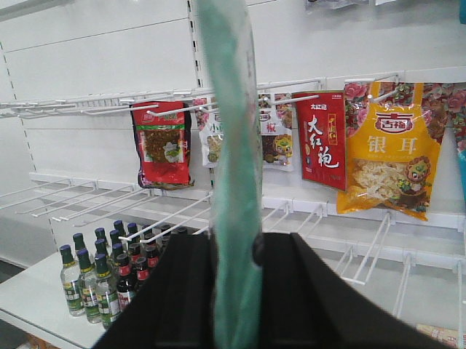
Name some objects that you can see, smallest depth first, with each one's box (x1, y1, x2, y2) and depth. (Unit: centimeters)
floral food packet: [446, 83, 466, 200], 67.0 cm
floral food packet: [337, 82, 445, 220], 69.6 cm
red food packet: [293, 91, 347, 190], 76.1 cm
floral food packet: [258, 94, 293, 171], 82.4 cm
floral food packet: [193, 98, 224, 168], 90.3 cm
clear glass bottle: [135, 257, 149, 292], 94.2 cm
floral food packet: [131, 102, 191, 190], 95.6 cm
clear glass bottle: [116, 253, 137, 311], 97.8 cm
clear glass bottle: [95, 253, 121, 329], 103.9 cm
clear glass bottle: [78, 249, 101, 324], 104.8 cm
clear glass bottle: [111, 243, 125, 272], 107.3 cm
clear glass bottle: [60, 244, 85, 316], 110.5 cm
clear glass bottle: [95, 238, 115, 275], 111.7 cm
clear glass bottle: [73, 233, 94, 263], 117.3 cm
clear glass bottle: [114, 220, 126, 236], 123.7 cm

